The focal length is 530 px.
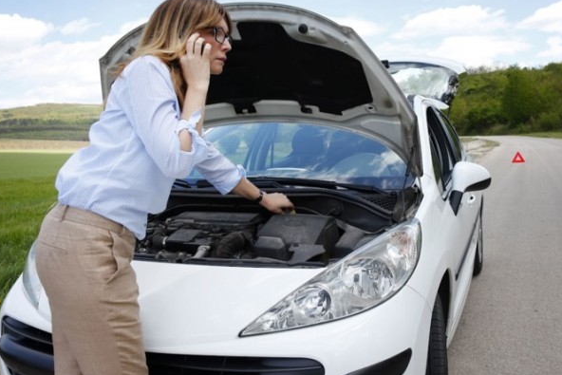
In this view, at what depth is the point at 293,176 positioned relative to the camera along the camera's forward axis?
3.11m

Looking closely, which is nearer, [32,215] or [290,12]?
[290,12]

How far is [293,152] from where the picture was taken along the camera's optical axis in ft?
10.6

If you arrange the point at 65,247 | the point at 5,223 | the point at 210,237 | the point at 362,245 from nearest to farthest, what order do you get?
the point at 65,247, the point at 362,245, the point at 210,237, the point at 5,223

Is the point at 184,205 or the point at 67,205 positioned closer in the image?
the point at 67,205

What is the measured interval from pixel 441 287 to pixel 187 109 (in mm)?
1470

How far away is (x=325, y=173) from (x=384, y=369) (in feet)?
4.98

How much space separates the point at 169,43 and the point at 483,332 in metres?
2.78

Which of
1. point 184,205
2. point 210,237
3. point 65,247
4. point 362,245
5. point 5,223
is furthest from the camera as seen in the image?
point 5,223

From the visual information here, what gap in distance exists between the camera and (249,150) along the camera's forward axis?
11.0 feet

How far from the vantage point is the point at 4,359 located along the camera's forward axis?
6.70 ft

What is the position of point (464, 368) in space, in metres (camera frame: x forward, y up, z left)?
(2.93, -1.02, -1.03)

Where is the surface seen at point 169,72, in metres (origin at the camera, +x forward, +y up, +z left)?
(1.63, 0.35, 0.34)

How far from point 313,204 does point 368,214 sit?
318 millimetres

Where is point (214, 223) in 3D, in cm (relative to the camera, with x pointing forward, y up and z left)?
(278, -19, 35)

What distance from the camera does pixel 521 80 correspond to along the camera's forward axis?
75704mm

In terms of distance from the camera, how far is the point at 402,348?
177cm

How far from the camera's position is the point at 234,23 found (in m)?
2.51

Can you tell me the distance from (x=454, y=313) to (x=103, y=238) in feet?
6.18

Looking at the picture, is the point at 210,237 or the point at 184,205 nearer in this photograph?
the point at 210,237

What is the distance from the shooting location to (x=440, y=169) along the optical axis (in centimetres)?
319

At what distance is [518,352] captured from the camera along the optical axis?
3092 millimetres

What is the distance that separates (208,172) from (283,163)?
109 cm
